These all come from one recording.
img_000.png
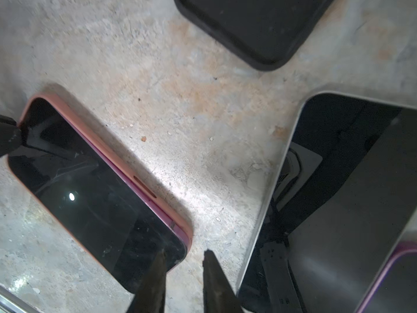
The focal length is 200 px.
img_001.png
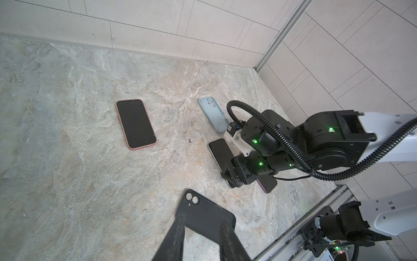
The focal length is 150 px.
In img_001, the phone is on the left.
